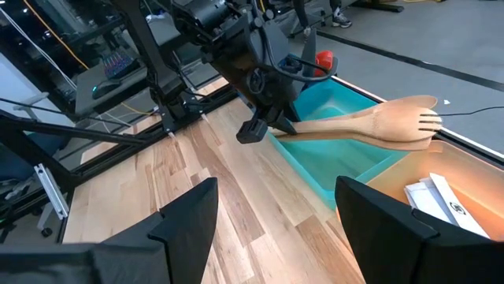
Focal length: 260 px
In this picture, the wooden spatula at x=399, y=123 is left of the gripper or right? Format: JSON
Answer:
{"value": "right"}
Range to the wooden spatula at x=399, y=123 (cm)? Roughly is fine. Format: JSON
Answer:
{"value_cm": 38}
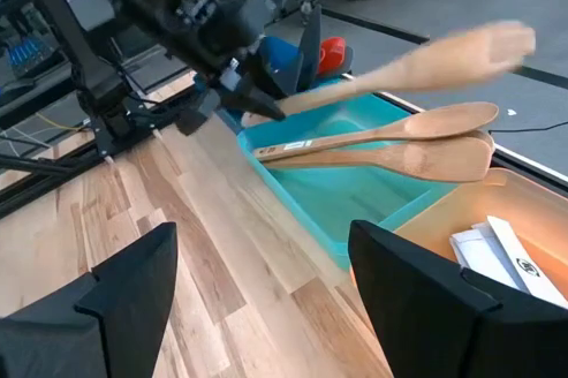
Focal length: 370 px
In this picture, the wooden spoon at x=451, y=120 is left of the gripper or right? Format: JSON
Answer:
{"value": "right"}
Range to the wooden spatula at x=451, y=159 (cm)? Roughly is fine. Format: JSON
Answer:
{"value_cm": 37}
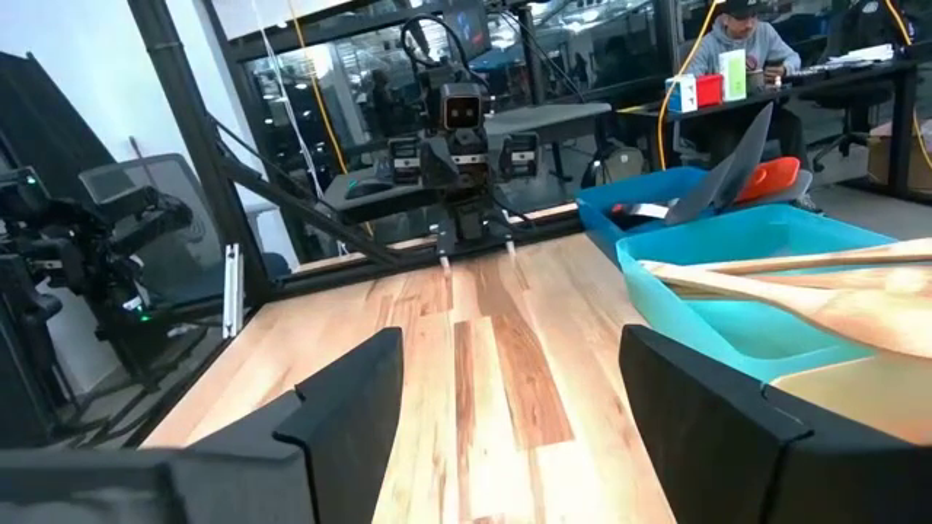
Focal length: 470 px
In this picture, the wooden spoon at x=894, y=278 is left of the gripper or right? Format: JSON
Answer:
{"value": "right"}
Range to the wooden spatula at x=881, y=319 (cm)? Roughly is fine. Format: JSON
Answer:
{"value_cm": 26}
